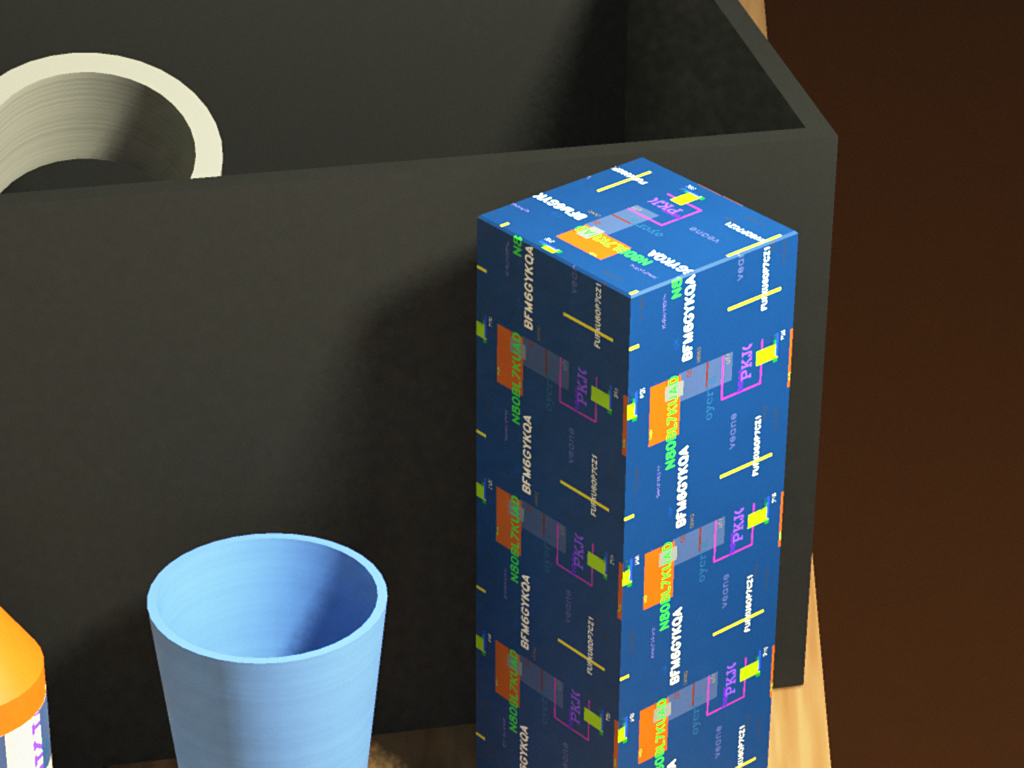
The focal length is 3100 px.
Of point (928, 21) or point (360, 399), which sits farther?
point (928, 21)

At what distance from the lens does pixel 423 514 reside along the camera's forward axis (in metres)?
1.067

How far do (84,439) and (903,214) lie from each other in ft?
8.895

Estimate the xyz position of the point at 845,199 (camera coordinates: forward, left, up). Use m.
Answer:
(3.694, -0.398, 0.220)

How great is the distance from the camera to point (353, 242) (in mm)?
1011

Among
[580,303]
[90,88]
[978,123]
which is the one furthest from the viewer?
[978,123]

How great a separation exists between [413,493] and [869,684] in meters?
1.791

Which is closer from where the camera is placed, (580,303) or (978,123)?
(580,303)

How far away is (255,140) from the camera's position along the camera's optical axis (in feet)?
4.143

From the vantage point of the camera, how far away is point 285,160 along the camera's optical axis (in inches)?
49.99

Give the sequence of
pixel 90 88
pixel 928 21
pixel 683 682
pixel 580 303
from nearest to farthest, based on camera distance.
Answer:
1. pixel 580 303
2. pixel 683 682
3. pixel 90 88
4. pixel 928 21

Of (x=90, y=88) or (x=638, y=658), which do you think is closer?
(x=638, y=658)

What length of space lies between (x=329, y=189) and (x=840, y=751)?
1.787 metres

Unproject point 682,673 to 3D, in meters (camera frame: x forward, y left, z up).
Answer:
(1.010, -0.056, -0.094)

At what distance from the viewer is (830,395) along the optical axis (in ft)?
10.736

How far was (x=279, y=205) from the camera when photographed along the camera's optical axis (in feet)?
3.279

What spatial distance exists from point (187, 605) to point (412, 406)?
101 mm

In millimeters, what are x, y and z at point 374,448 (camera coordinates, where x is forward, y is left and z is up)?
(1050, 47, -22)

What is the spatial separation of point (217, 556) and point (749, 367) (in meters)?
0.190

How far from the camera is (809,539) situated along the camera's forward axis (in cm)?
110.6

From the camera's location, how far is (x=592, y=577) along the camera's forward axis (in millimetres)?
984

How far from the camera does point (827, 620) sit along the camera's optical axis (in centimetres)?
289.3

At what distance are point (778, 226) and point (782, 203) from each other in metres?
0.073
